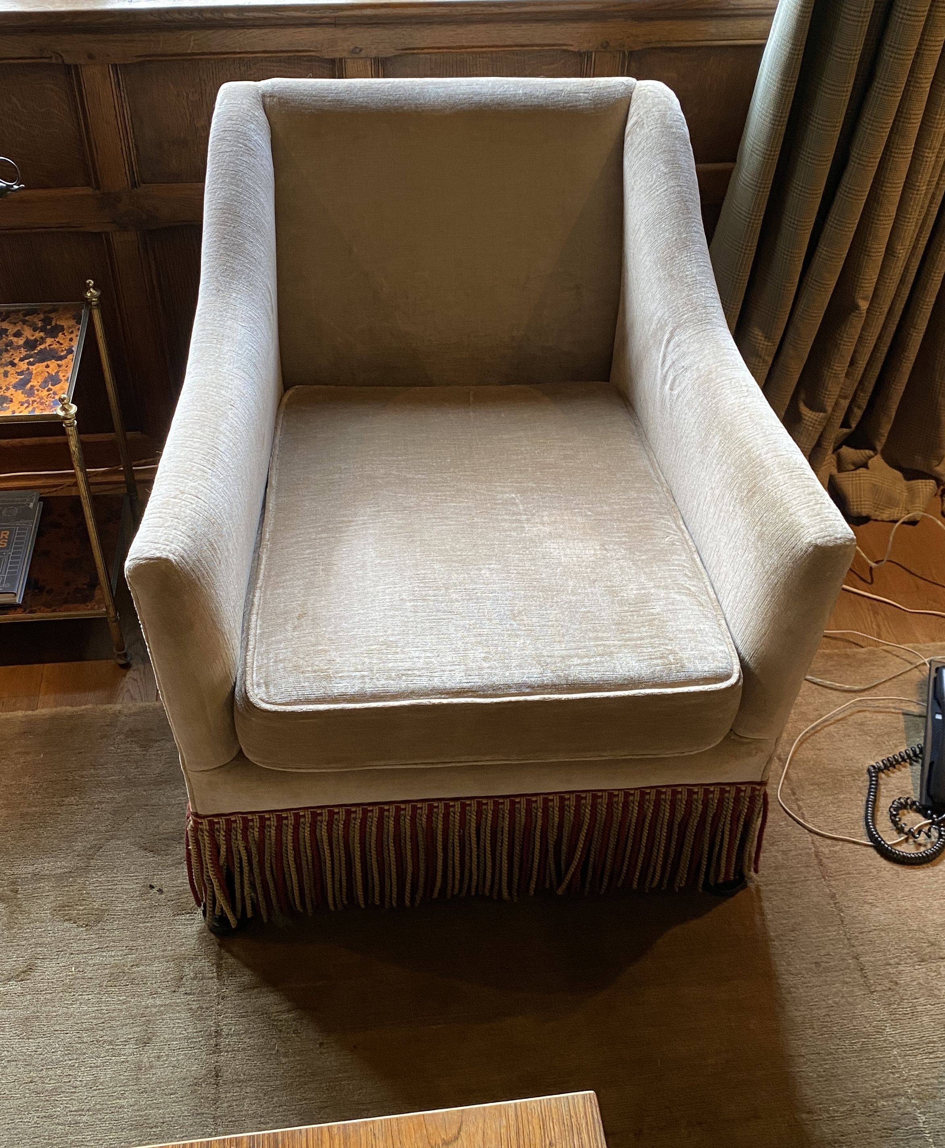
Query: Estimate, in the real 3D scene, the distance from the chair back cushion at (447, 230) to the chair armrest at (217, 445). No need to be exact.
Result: Approximately 0.5 metres.
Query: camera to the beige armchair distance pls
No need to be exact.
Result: Approximately 1.9 metres.
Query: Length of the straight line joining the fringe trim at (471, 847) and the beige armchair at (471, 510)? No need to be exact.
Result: Approximately 0.4 metres.
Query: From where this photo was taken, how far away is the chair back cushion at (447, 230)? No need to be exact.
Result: Approximately 2.1 metres.
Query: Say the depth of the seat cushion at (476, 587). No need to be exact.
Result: Approximately 1.8 metres.
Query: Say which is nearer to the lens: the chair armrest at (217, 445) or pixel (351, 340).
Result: The chair armrest at (217, 445).
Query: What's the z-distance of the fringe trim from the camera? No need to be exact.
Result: Approximately 1.9 metres.
